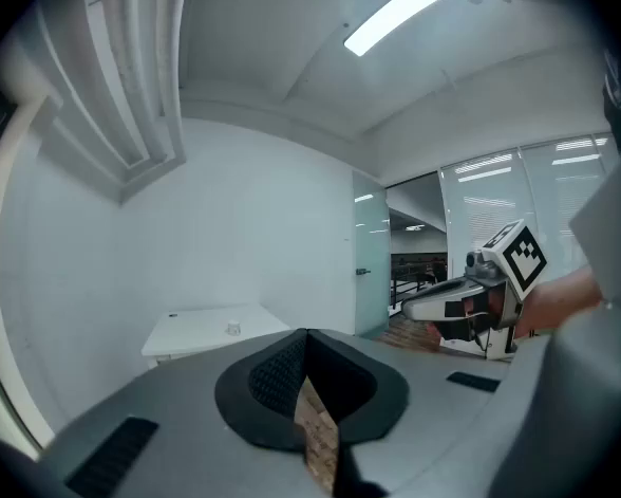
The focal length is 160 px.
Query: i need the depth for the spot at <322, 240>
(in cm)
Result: Roughly 177.1 cm from the viewpoint.
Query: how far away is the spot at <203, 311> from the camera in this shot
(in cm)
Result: Roughly 103.2 cm from the viewpoint.
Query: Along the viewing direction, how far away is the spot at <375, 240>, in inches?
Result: Its depth is about 86.6 in.
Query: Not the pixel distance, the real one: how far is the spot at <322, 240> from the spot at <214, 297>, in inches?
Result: ~47.7 in
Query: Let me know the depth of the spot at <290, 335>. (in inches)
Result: 3.7 in from the camera.
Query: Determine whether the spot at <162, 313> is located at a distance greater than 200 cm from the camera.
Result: No.
